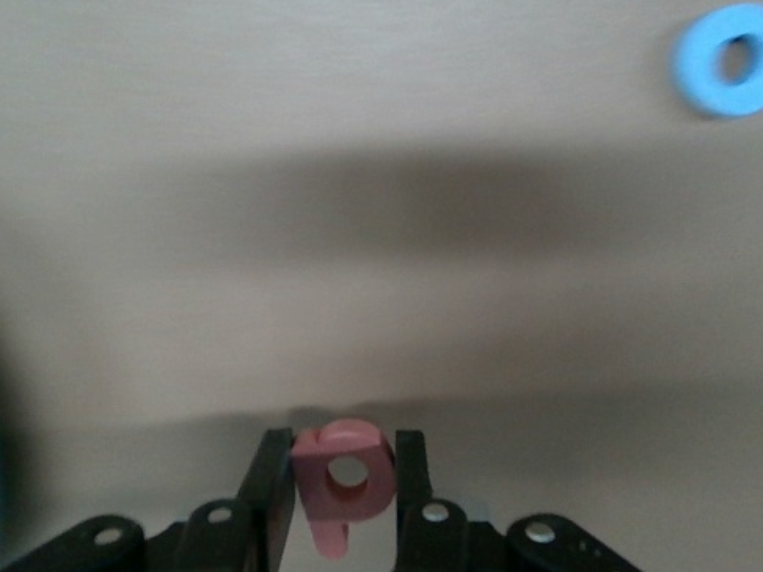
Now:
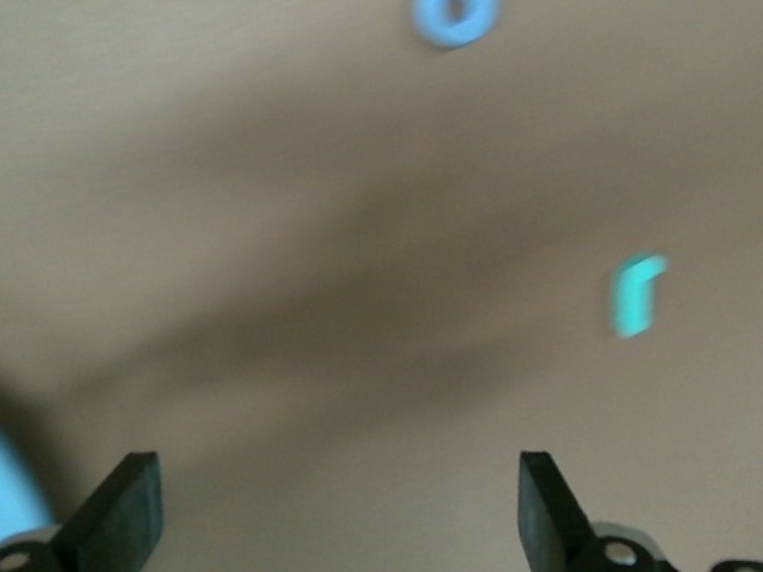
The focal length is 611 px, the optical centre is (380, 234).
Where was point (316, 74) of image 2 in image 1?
[510, 97]
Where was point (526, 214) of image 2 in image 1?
[731, 379]
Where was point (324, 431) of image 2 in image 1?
[353, 554]
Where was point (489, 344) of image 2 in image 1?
[611, 533]
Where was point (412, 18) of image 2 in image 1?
[669, 66]
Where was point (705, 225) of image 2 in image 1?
out of view
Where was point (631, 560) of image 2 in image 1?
on the gripper
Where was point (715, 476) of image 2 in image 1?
out of view
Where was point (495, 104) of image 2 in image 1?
[743, 215]
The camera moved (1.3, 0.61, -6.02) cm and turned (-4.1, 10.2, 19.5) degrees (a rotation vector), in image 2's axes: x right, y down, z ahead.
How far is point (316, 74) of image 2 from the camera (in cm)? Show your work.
Same point in image 1: (510, 97)
Lens distortion: small
Without the rotation = (510, 97) rotated by (4.1, -10.2, -19.5) degrees = (342, 36)
Disparity in y = 36 - 74 = -38 px
Pixels from centre = 36 - 234 = -198 px
Depth = (focal length · move down - pixels from centre · move ahead) / disparity = (611 · 0.61 - (-198) · (-6.02)) / (-38) = (372.71 - 1191.96) / (-38) = -819.25 / (-38) = 21.6 cm
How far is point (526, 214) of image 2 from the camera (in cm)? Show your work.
Same point in image 1: (731, 379)
Lens distortion: small
Without the rotation = (731, 379) rotated by (4.1, -10.2, -19.5) degrees = (616, 228)
Disparity in x = 616 - 526 = 90 px
Pixels from centre = 616 - 380 = 236 px
Depth = (focal length · move right - pixels from centre · move ahead) / disparity = (611 · 1.3 - 236 · (-6.02)) / 90 = (794.3 - (-1420.72)) / 90 = 2215.02 / 90 = 24.6 cm
